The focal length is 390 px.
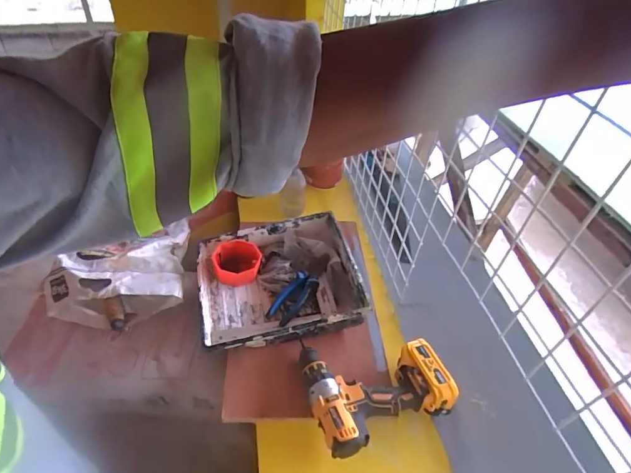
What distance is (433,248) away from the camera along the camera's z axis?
793 millimetres

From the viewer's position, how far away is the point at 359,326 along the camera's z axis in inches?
30.76

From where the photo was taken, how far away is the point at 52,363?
2.471 feet

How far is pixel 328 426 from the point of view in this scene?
0.616 metres

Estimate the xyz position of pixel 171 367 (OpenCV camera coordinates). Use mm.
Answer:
(-289, 263, 753)

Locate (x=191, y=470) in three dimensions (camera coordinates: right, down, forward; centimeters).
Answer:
(-30.9, 57.9, 93.4)

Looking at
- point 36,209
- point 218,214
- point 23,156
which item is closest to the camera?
point 23,156

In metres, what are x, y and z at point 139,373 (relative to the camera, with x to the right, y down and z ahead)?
(-0.350, 0.272, 0.741)

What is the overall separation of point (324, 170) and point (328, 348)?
503mm

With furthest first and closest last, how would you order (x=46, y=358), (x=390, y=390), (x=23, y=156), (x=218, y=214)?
(x=218, y=214) > (x=46, y=358) > (x=390, y=390) > (x=23, y=156)

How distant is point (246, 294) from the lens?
82.9 centimetres

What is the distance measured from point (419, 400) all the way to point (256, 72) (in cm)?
63.2

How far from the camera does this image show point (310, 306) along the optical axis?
82.2cm

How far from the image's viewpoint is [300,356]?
0.728 m

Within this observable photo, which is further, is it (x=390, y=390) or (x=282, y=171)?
(x=390, y=390)

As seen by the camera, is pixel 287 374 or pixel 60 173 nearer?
pixel 60 173

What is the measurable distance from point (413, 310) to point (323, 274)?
0.200 m

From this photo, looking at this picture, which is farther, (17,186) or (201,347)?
(201,347)

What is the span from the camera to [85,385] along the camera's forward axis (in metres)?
0.730

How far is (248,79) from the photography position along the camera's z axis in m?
0.175

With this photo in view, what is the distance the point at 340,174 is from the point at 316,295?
0.460 meters

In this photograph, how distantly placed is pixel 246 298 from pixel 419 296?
1.186 feet

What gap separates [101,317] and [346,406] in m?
0.535
